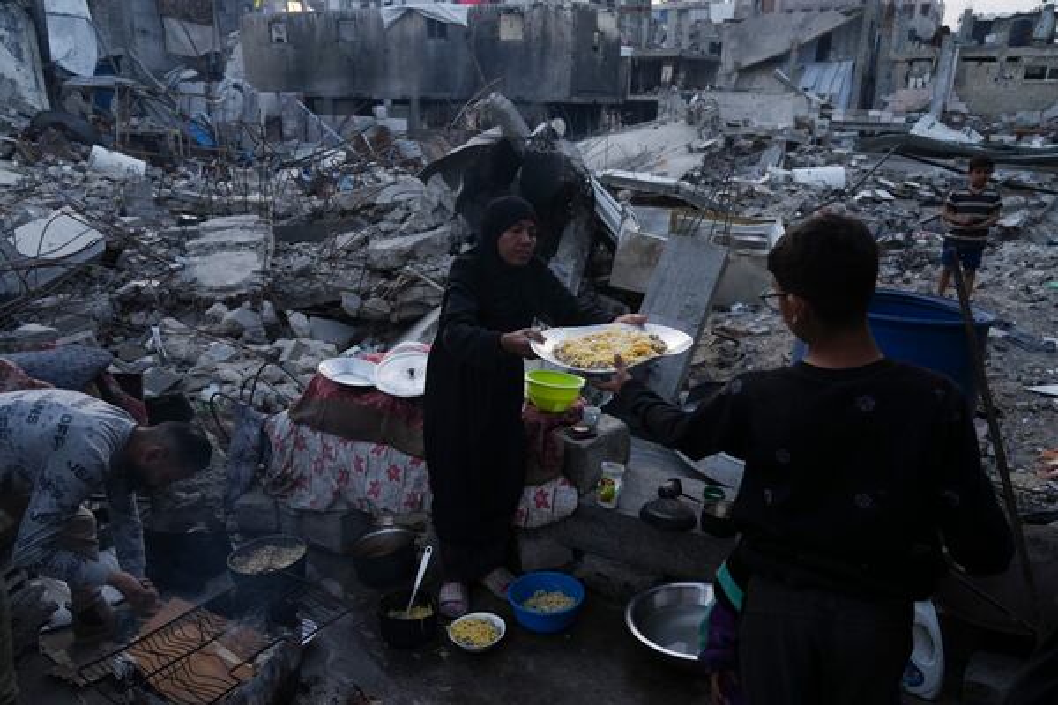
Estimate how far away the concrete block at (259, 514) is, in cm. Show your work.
Opposite edges: (233, 511), (279, 511)
True size ≈ 28.6 cm
Apparent size = 279 - 233 = 46 px
Focal length ≈ 730 px
Distance from the camera = focal length · true size / apparent size = 730 · 28.6 / 46 = 453.9 cm
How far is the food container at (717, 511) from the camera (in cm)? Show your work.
Opposite edges: (717, 485), (717, 537)
True size ≈ 25.4 cm
Apparent size = 537 - 485 = 52 px
Distance from the camera = focal length · true size / apparent size = 730 · 25.4 / 52 = 356.6 cm
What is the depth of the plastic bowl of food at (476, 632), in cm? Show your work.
Opposite edges: (446, 632), (506, 632)
True size ≈ 30.1 cm
Apparent size = 506 - 446 = 60 px
Distance from the camera = focal length · true size / apparent size = 730 · 30.1 / 60 = 366.2 cm
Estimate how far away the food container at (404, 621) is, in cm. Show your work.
Opposite edges: (378, 620), (438, 620)
True size ≈ 29.5 cm
Apparent size = 438 - 378 = 60 px
Distance from the camera = focal length · true size / apparent size = 730 · 29.5 / 60 = 358.9 cm
